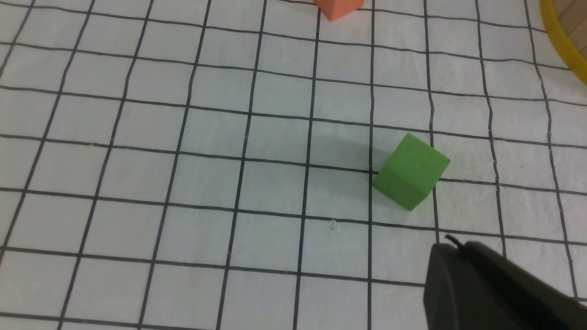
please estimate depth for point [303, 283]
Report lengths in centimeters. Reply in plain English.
From the viewpoint of this photo, point [303, 283] is 27.4 centimeters away.
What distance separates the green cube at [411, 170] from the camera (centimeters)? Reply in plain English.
The distance from the camera to the green cube at [411, 170] is 27.5 centimeters.
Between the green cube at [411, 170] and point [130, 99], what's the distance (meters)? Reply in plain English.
Taking depth into account, the green cube at [411, 170] and point [130, 99] are 0.214 meters apart.
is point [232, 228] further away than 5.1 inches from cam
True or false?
True
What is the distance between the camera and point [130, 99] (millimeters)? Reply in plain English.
The range from the camera to point [130, 99] is 317 millimeters.
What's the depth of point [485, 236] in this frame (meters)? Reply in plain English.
The camera sees point [485, 236] at a depth of 0.300 meters.
